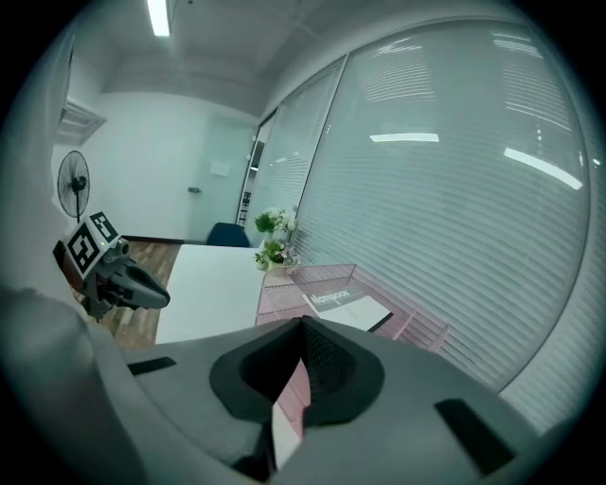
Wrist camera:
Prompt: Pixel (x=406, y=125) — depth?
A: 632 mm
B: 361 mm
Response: B

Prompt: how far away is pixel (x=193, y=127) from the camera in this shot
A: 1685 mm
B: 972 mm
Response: A

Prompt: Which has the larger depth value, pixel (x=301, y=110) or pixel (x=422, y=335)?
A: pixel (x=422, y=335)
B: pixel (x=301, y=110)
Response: B

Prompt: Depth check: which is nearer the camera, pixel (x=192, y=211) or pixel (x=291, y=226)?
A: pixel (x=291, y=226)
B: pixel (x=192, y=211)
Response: A

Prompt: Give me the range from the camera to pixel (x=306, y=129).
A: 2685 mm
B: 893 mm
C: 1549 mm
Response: B

